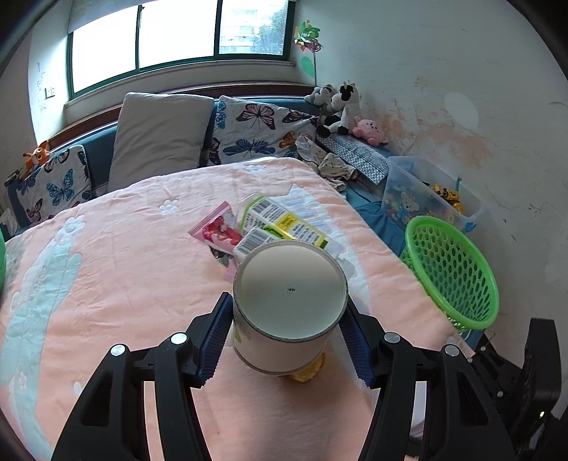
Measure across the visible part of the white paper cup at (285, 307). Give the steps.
Actual span ≈ 4.9 cm
Opposite edges: (233, 307), (345, 307)
Span in the image = 345 − 233 = 112 px
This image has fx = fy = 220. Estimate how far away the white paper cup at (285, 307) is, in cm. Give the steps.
Depth = focal length × actual span / span in the image = 220 × 4.9 / 112 = 9.6 cm
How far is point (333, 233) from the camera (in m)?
0.355
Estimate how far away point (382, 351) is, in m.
0.070
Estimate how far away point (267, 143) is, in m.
1.066
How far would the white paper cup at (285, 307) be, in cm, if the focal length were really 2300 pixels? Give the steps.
Depth = focal length × actual span / span in the image = 2300 × 4.9 / 112 = 100.6 cm
